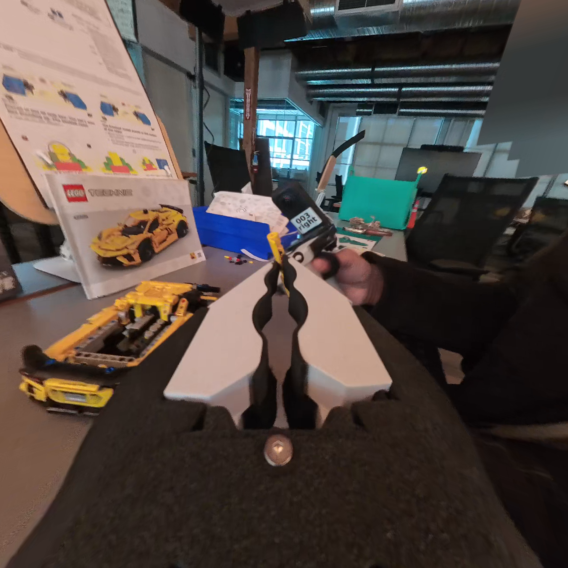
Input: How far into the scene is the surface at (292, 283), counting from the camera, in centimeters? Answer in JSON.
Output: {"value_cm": 11.9}
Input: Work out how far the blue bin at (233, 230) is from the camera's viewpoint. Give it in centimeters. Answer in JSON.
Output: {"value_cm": 66.4}
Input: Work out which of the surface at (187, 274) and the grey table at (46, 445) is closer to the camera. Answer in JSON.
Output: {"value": "grey table at (46, 445)"}
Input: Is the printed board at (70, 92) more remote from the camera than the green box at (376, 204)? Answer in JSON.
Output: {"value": false}
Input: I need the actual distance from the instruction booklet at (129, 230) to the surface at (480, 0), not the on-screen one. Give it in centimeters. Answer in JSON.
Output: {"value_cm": 391.8}
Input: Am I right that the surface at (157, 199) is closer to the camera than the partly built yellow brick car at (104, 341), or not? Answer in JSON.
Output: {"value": false}
